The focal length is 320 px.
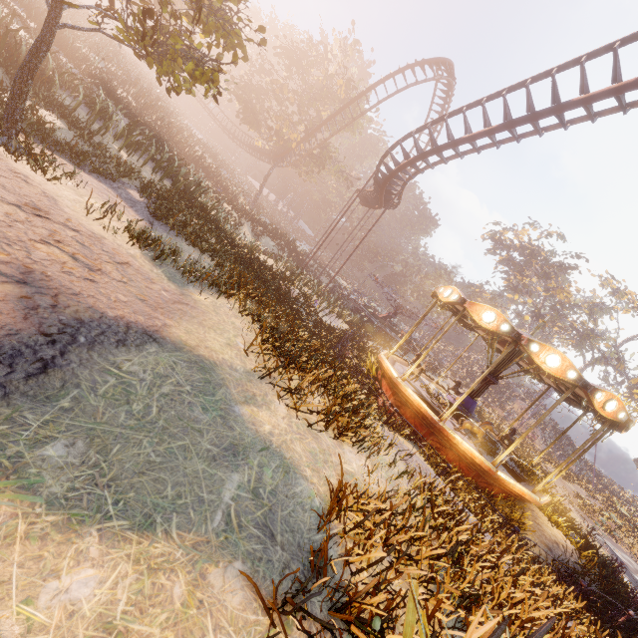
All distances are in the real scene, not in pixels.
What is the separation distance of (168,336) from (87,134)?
945 cm

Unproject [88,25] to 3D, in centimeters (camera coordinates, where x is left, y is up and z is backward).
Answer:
(2261, 2876, -3125)

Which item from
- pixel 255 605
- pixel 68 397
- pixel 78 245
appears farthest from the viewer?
pixel 78 245

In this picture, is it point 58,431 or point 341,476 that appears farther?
point 341,476

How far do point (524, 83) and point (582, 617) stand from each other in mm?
17152

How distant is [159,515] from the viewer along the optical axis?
7.57 feet

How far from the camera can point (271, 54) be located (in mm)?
58938

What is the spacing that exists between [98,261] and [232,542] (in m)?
4.33

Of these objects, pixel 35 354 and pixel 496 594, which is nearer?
pixel 35 354

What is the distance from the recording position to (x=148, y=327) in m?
4.18

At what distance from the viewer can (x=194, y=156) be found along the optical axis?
31.0m

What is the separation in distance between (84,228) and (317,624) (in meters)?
6.22

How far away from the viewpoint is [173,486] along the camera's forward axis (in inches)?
101

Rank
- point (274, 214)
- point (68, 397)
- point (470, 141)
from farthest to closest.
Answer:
point (274, 214) → point (470, 141) → point (68, 397)

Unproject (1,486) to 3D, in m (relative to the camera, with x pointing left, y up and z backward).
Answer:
(1.86, -0.99, -1.87)

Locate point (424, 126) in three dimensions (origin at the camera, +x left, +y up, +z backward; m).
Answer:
(-5.48, 10.04, -16.61)

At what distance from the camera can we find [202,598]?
6.75 feet

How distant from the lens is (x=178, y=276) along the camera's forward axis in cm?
631

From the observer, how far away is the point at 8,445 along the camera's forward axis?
6.78ft

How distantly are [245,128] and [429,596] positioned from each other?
288 feet

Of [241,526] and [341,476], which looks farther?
[341,476]

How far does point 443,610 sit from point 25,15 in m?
28.6

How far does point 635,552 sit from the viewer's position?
2352cm
